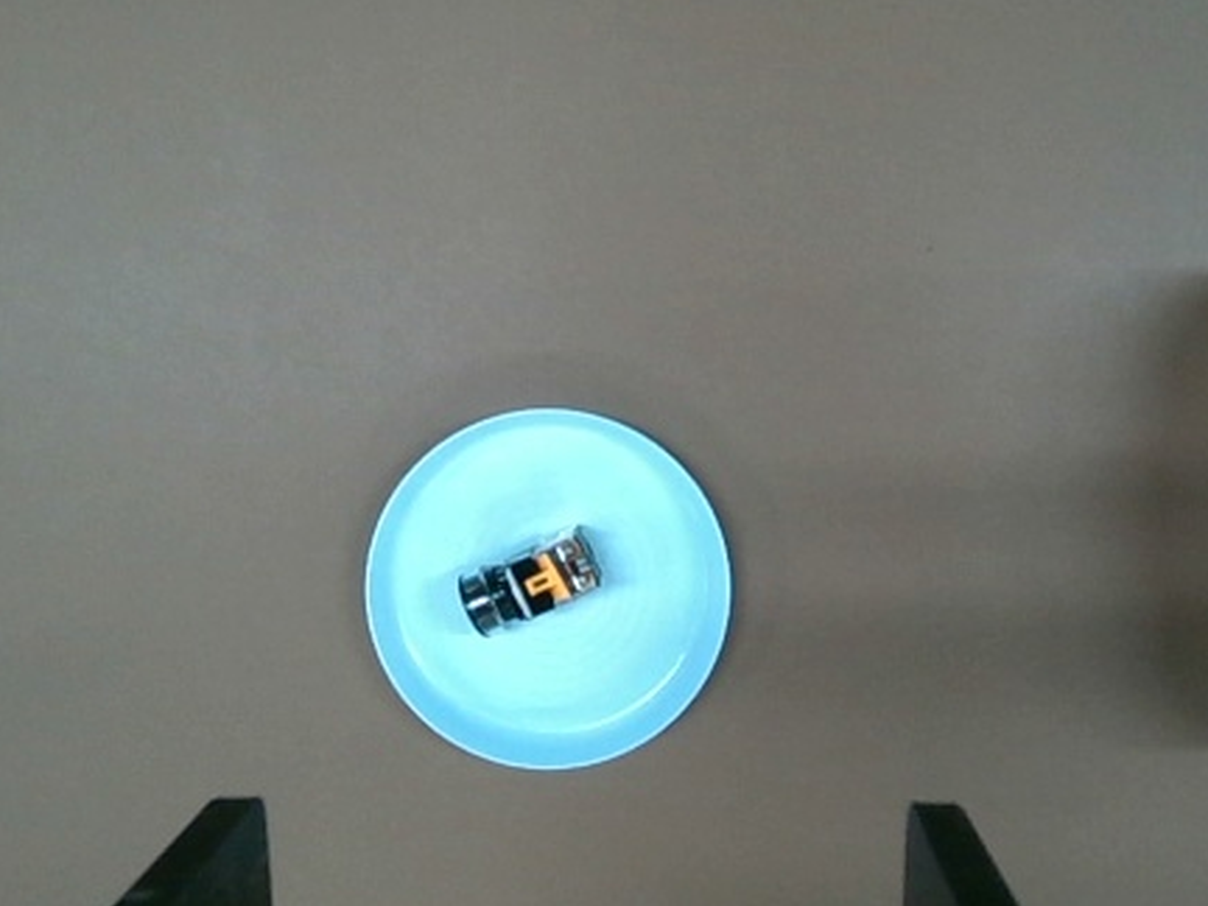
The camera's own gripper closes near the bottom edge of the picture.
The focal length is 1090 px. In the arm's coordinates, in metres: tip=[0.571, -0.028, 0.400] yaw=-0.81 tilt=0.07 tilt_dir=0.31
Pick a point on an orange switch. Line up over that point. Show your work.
Orange switch: pixel (532, 583)
Where the gripper would land: (613, 555)
Offset right in the image ≈ -0.040 m
Offset up in the image ≈ -0.009 m
Image right, in the arm's axes = (cos(yaw), sin(yaw)) = (cos(-0.81), sin(-0.81)) = (0.689, -0.724)
Image up, in the arm's axes = (-sin(yaw), cos(yaw)) = (0.724, 0.689)
Move = offset right × image right + offset up × image up = -0.040 × (0.689, -0.724) + (-0.009) × (0.724, 0.689) = (-0.034, 0.023) m
New position = tip + move = (0.571, -0.028) + (-0.034, 0.023) = (0.537, -0.005) m
Distance to move = √((-0.034)² + 0.023²) = 0.041 m
Lined up before the move (within 0.02 m)? 0.041 ≥ 0.02, so no
